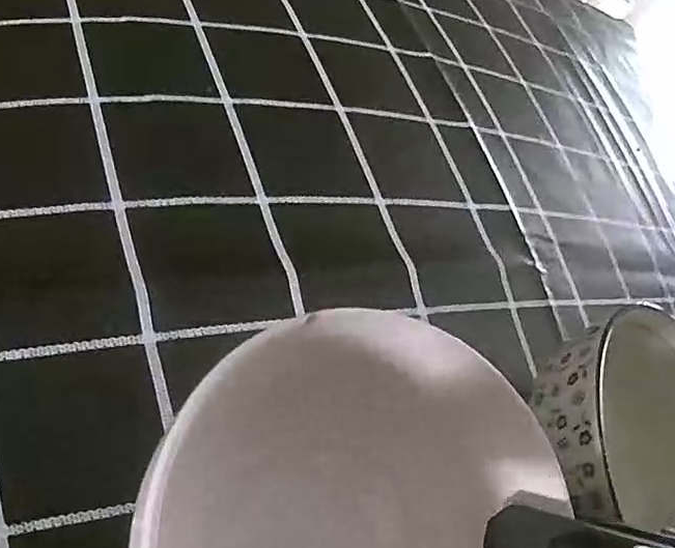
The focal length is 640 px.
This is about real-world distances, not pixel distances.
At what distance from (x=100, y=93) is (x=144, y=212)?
0.06 meters

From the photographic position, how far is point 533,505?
16.1 cm

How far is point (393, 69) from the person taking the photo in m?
0.31

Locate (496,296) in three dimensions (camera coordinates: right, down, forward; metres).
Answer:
(0.068, 0.007, 0.268)

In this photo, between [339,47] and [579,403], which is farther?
[339,47]

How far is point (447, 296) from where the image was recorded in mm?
253

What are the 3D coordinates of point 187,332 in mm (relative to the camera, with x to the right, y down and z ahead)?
(-45, 17, 189)

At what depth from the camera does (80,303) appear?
176mm

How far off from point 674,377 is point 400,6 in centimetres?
24.3

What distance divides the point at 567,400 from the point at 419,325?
73mm

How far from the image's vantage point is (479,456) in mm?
171

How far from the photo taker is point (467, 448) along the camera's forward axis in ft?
0.56

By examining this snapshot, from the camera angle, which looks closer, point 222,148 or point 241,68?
point 222,148

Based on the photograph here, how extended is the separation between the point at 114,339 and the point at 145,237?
0.04 metres

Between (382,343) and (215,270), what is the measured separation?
7.0 cm

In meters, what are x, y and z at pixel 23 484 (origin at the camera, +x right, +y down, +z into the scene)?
(-0.081, 0.053, 0.144)

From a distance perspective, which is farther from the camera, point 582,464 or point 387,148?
point 387,148

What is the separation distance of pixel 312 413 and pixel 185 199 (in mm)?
94

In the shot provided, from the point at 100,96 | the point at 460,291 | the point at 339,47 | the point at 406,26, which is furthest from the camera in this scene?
the point at 406,26

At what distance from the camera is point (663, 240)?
39.2 cm

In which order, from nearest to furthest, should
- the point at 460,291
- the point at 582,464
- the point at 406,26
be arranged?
the point at 582,464 → the point at 460,291 → the point at 406,26

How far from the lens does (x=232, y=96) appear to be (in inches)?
9.76

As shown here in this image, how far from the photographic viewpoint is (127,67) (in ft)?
0.76
